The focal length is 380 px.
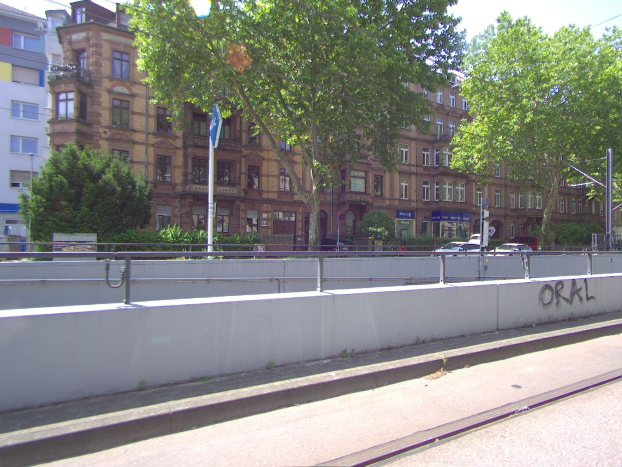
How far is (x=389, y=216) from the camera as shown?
34.0 m

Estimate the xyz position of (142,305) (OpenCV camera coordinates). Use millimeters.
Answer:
(-4631, 1920, 10736)

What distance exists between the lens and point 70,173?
21874mm

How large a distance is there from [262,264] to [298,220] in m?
22.8

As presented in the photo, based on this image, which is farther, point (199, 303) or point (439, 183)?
point (439, 183)

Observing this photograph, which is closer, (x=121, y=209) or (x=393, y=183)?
(x=121, y=209)

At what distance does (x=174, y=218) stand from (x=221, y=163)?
18.7 feet

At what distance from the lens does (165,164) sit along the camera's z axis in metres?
30.4

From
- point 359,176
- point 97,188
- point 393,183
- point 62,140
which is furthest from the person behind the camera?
point 393,183

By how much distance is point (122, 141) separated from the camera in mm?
28313

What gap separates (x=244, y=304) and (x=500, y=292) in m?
8.15

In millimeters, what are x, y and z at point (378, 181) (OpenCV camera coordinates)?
(7219, -5267, 40398)

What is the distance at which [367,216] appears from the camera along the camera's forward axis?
34265 mm

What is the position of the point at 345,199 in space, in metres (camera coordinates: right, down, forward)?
(3.20, -3.08, 35.68)

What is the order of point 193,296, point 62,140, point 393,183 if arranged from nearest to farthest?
point 193,296 → point 62,140 → point 393,183

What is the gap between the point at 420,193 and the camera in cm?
4220

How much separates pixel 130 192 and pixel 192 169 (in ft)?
26.7

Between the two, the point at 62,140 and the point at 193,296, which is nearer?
the point at 193,296

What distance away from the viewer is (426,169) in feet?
140

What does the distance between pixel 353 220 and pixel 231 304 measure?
89.3 ft

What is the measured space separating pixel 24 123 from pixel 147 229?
61.9 feet

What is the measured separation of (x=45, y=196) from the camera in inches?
855

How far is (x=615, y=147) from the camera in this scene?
27783 mm
